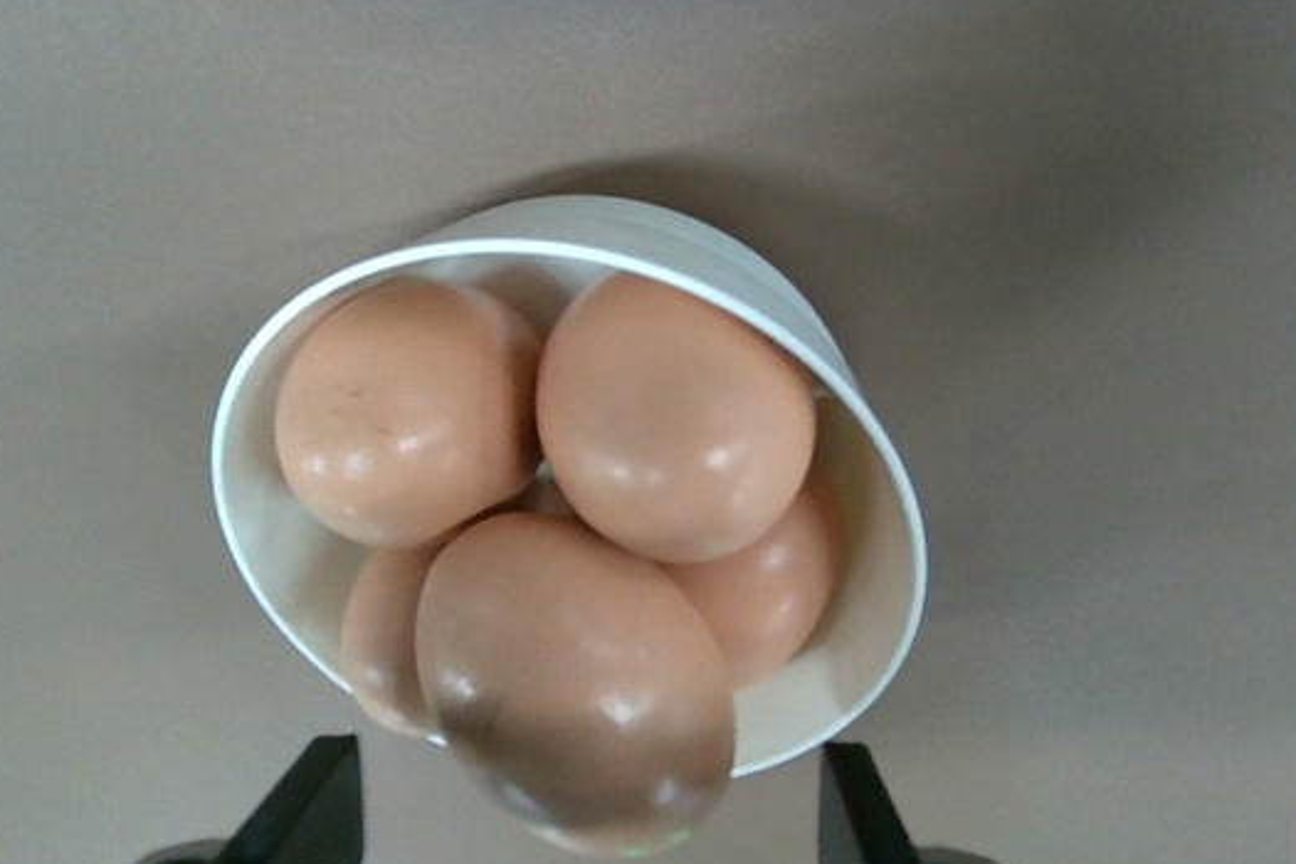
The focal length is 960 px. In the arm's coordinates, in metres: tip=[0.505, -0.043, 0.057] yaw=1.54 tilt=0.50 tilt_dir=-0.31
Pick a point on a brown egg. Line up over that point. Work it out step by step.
Brown egg: at (569, 665)
Where the gripper would land: (649, 541)
Error right in the picture ≈ -0.001 m
Error up in the picture ≈ 0.037 m (measured in the arm's xy plane; from this camera angle, the point appears below the landing spot)
Picture right, in the arm's axes = (cos(yaw), sin(yaw)) = (cos(1.54), sin(1.54)) = (0.031, 1.000)
Picture up, in the arm's axes = (-sin(yaw), cos(yaw)) = (-1.000, 0.031)
Move = error right × picture right + error up × picture up = -0.001 × (0.031, 1.000) + 0.037 × (-1.000, 0.031) = (-0.037, 0.000) m
New position = tip + move = (0.505, -0.043) + (-0.037, 0.000) = (0.468, -0.043) m
Distance to move = √((-0.037)² + 0.000²) = 0.037 m
Lined up to begin with (within 0.02 m)? 0.037 ≥ 0.02, so no
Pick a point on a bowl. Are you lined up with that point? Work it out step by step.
Bowl: at (299, 561)
Where the gripper would land: (649, 541)
Error right in the picture ≈ -0.061 m
Error up in the picture ≈ 0.020 m (measured in the arm's xy plane; from this camera angle, the point appears below the landing spot)
Picture right, in the arm's axes = (cos(yaw), sin(yaw)) = (cos(1.54), sin(1.54)) = (0.031, 1.000)
Picture up, in the arm's axes = (-sin(yaw), cos(yaw)) = (-1.000, 0.031)
Move = error right × picture right + error up × picture up = -0.061 × (0.031, 1.000) + 0.020 × (-1.000, 0.031) = (-0.022, -0.060) m
New position = tip + move = (0.505, -0.043) + (-0.022, -0.060) = (0.483, -0.103) m
Distance to move = √((-0.022)² + (-0.060)²) = 0.064 m
Lined up (within 0.02 m)? 0.064 ≥ 0.02, so no
